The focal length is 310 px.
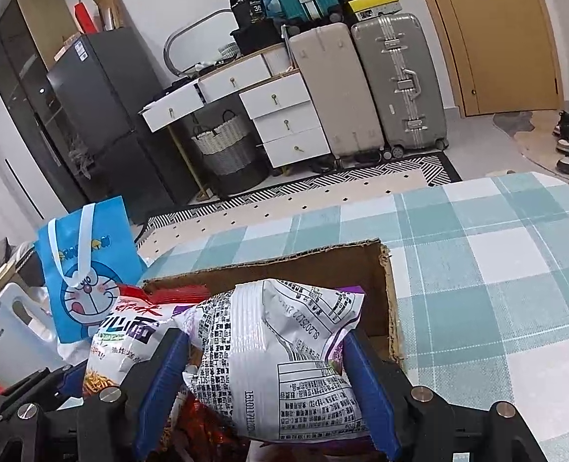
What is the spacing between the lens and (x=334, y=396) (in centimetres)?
9.9

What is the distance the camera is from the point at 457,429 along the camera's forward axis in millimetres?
62

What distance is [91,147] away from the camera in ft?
7.308

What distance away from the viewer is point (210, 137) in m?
2.118

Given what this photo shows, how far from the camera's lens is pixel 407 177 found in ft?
5.340

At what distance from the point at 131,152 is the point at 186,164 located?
47.7 cm

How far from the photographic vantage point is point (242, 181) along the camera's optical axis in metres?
2.300

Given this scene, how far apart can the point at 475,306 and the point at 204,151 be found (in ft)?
7.287

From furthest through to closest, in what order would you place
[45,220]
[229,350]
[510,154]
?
[45,220] > [510,154] > [229,350]

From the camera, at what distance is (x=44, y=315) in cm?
60.2

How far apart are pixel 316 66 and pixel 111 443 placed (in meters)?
1.905

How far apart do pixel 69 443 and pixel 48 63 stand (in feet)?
10.270

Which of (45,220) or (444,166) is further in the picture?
(45,220)

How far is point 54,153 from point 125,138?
3.883 feet

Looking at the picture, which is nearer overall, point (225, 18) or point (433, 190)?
point (433, 190)

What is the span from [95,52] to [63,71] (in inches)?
15.83

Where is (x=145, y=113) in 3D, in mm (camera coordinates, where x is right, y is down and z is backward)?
(-1020, -910, -2004)

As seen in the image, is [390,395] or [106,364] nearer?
[390,395]

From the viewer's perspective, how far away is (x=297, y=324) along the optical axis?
0.372 ft

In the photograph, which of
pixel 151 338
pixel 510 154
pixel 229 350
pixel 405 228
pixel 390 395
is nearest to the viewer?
pixel 390 395

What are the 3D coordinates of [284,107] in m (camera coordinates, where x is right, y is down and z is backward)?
(0.012, -0.810, -1.880)

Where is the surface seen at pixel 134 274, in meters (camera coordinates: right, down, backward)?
(-0.337, 0.093, -0.622)

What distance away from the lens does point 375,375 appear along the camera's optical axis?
0.275 ft
